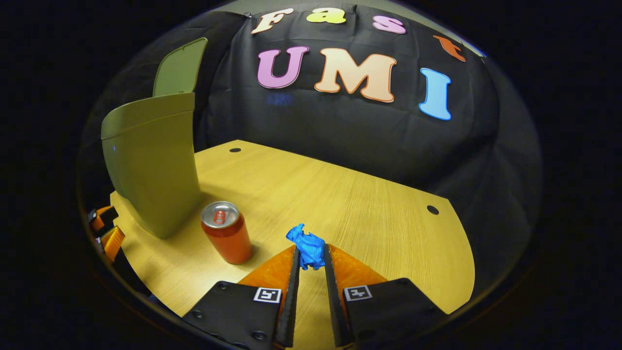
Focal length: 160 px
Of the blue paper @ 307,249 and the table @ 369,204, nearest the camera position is the blue paper.
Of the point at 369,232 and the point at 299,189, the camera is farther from the point at 299,189.
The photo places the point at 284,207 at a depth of 37cm.
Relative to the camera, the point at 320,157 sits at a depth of 75cm.
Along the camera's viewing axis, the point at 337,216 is 37cm out.
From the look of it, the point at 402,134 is 55cm from the camera.
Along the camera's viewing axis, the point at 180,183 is 24cm out.
